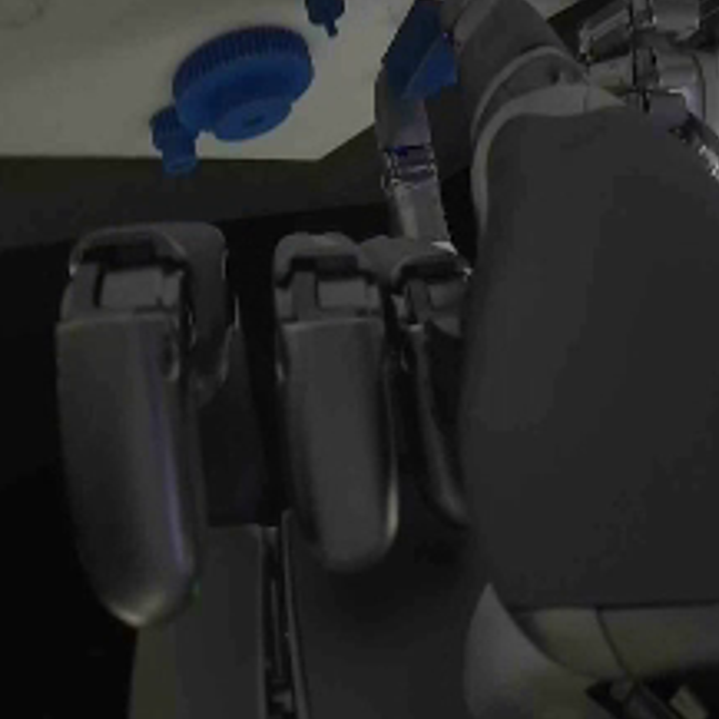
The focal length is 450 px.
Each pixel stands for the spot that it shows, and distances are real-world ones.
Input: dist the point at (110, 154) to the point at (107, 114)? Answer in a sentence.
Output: Taking depth into account, the point at (110, 154) and the point at (107, 114) are 0.04 m apart.
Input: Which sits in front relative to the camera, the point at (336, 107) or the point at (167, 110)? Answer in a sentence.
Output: Looking at the point at (336, 107) and the point at (167, 110), what sits nearer the lens is the point at (167, 110).
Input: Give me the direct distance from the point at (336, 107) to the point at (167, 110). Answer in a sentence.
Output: A string stretched from the point at (336, 107) to the point at (167, 110) would measure 0.11 m.
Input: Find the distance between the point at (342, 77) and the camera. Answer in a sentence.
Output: The distance from the camera to the point at (342, 77) is 0.22 m.
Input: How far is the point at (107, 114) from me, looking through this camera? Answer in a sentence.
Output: The point at (107, 114) is at a depth of 0.17 m.
